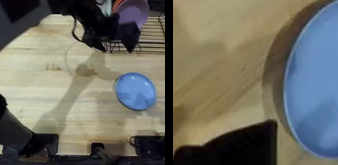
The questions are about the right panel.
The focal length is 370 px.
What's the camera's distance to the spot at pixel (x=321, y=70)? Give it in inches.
16 inches.
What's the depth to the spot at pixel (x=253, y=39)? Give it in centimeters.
35 centimeters.
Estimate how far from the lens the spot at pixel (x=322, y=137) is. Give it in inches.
16 inches.
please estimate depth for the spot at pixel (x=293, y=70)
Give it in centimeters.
37 centimeters.
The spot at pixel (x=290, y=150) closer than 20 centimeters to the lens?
No.
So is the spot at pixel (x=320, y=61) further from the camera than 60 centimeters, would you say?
No.
